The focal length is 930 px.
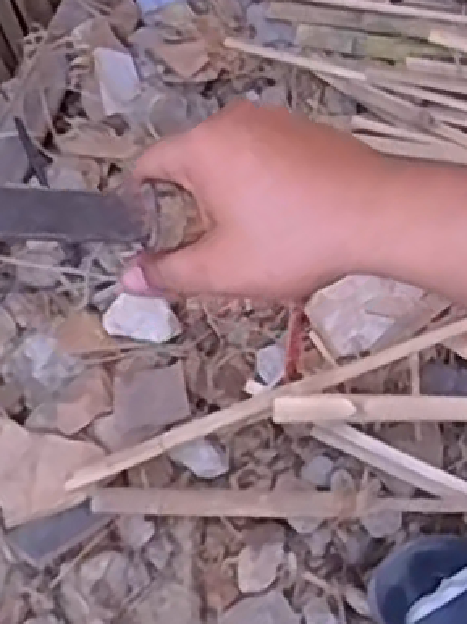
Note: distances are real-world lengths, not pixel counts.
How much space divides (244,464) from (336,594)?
12.5 centimetres

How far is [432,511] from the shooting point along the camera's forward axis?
0.785 metres

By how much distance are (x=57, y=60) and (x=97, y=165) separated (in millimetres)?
112

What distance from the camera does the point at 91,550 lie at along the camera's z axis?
2.557 ft

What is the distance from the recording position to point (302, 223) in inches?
15.11

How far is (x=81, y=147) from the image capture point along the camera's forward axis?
3.039ft

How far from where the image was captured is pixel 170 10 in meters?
1.025

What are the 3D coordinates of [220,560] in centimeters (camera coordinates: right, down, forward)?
(-0.7, 19.0, 79.4)

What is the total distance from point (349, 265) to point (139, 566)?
1.501ft

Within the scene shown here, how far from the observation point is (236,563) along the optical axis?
795mm

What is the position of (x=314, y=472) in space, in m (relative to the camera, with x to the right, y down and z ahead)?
(0.071, 0.133, 0.829)

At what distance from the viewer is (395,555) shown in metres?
0.773

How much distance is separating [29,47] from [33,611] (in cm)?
50.6

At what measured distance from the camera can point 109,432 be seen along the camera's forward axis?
31.68 inches

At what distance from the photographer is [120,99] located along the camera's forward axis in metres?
0.947

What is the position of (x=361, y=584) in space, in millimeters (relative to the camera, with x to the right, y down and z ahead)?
(106, 215, 798)
